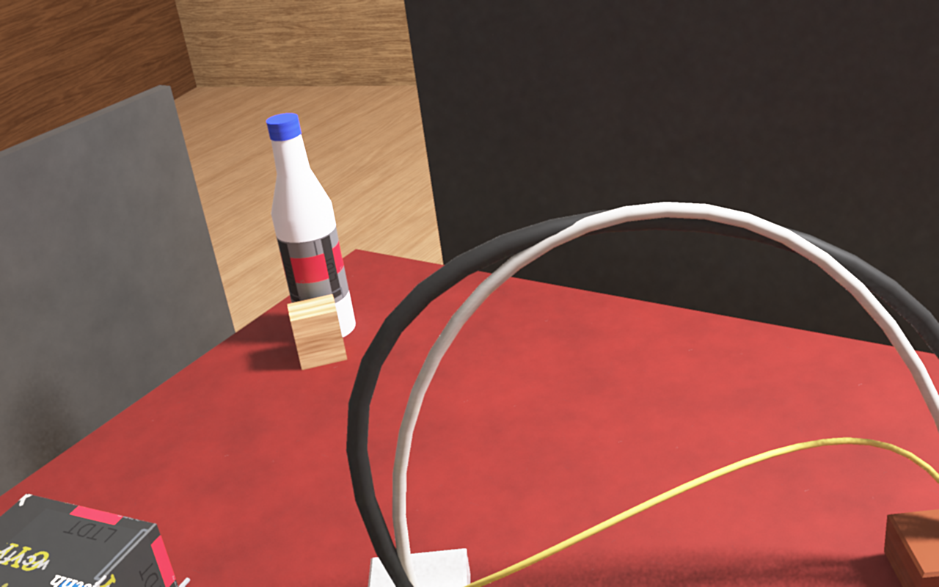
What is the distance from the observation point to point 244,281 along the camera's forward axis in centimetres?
293.6

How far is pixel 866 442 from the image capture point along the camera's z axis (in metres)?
0.663

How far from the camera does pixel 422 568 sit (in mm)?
709

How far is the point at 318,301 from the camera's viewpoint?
1.015 meters

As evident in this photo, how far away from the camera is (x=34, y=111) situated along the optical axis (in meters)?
3.931

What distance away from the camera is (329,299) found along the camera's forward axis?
1.018 metres

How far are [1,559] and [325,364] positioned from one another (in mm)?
507

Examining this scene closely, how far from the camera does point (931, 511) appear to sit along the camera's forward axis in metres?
0.685

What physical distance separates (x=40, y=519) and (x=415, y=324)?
0.552 meters

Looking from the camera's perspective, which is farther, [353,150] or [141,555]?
[353,150]

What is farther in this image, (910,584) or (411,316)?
(910,584)

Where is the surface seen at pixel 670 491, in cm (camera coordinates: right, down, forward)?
(12.2, 12.0, 62.2)

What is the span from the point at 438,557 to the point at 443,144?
0.727 meters

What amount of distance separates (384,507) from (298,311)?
26.2 cm

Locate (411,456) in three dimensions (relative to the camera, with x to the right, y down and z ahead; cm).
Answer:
(-4.9, 13.8, 86.8)

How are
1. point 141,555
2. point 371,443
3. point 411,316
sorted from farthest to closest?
point 371,443 > point 411,316 > point 141,555

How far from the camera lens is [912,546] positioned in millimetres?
659
